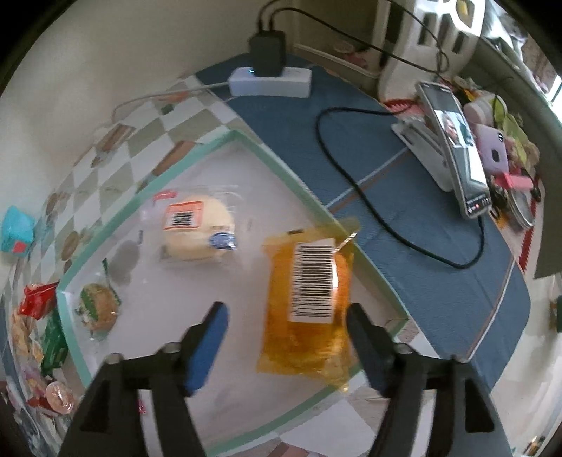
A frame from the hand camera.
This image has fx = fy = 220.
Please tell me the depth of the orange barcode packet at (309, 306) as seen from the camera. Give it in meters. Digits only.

0.116

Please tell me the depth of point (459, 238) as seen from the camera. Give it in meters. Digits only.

0.179

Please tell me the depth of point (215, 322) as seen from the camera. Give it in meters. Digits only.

0.090

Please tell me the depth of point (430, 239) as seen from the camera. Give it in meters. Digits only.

0.180

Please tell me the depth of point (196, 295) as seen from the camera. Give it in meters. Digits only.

0.171

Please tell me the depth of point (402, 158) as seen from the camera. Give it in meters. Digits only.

0.211

